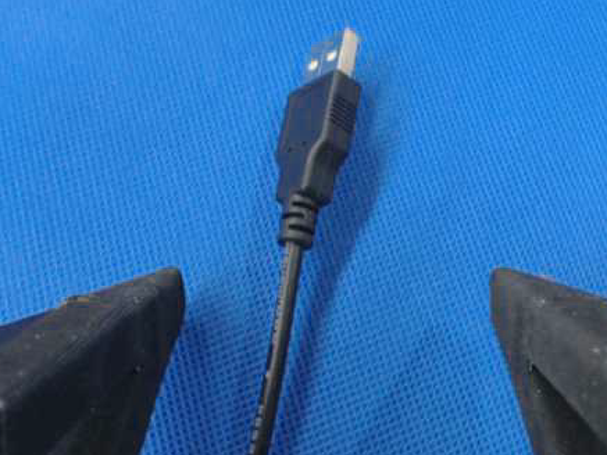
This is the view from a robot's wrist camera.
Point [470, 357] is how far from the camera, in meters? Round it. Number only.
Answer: 0.17
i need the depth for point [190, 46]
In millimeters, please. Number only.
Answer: 198
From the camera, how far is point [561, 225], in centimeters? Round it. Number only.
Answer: 19
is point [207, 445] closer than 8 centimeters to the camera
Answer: No
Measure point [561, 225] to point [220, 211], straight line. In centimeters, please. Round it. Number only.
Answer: 7
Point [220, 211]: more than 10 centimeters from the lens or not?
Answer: Yes
